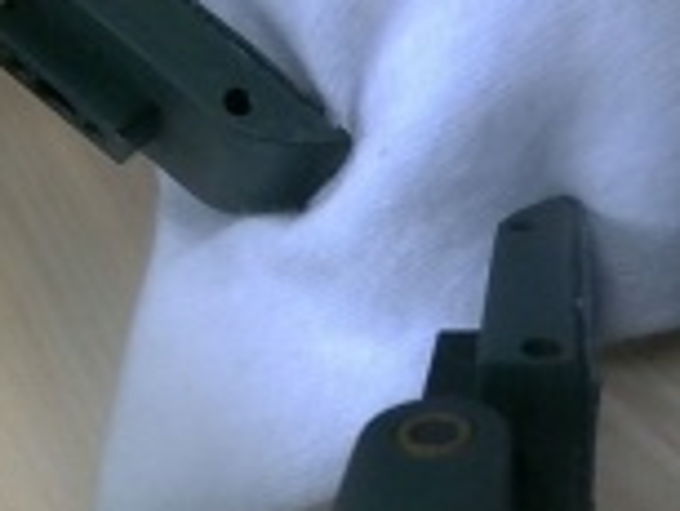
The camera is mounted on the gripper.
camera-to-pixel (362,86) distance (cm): 10.2
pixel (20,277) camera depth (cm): 18.1
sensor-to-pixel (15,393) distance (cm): 17.2
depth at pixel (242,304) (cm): 10.4
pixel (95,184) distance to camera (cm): 17.9
